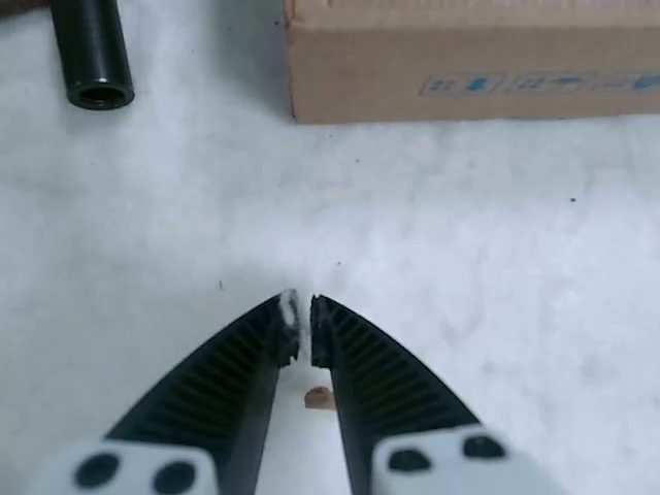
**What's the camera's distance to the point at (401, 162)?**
Maybe 15.5 centimetres.

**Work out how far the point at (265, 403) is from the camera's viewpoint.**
11.0 centimetres.

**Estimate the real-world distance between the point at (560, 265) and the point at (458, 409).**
8.4 centimetres or so.

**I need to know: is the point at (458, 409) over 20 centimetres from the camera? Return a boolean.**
false

